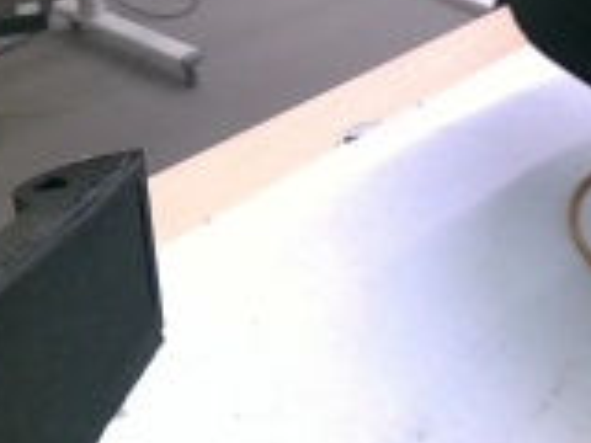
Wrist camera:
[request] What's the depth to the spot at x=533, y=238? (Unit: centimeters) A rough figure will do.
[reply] Approximately 50cm.
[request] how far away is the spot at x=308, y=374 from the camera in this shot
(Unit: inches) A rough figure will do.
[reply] It's 17in away.
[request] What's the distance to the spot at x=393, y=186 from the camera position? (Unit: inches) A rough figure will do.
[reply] Roughly 22in.
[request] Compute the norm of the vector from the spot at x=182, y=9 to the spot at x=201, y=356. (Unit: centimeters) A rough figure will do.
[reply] That's roughly 195cm.
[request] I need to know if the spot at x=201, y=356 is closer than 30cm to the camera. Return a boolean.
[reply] false
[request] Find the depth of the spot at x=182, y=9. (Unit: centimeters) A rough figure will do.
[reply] Around 227cm.
